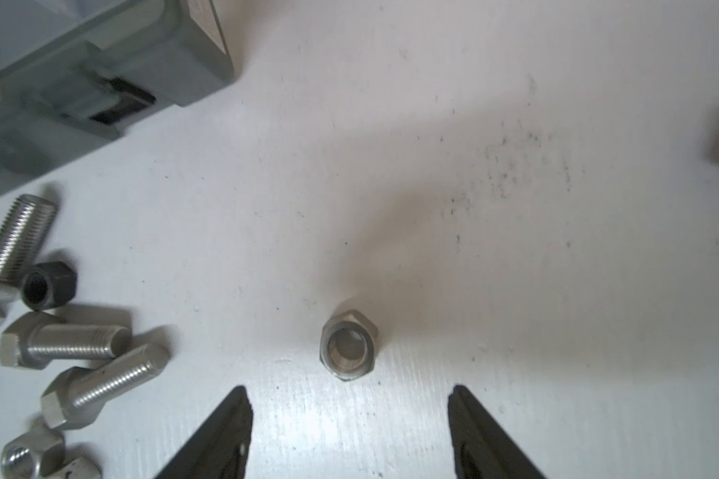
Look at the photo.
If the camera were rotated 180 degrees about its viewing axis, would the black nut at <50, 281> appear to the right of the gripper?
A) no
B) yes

B

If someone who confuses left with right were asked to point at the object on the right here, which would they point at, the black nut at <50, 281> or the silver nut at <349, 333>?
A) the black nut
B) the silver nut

A

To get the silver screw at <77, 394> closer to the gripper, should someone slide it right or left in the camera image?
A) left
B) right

B

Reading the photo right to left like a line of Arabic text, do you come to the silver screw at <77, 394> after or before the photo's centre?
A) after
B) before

A

